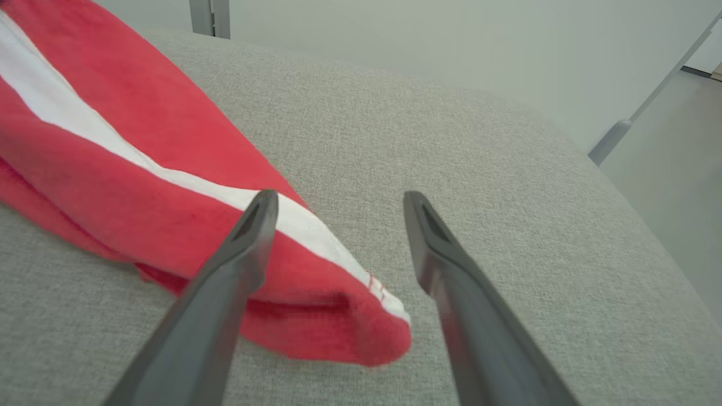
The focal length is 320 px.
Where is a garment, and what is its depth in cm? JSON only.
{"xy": [111, 110], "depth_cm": 18.1}
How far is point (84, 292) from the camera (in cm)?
13.8
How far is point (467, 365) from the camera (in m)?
0.06
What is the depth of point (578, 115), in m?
0.74
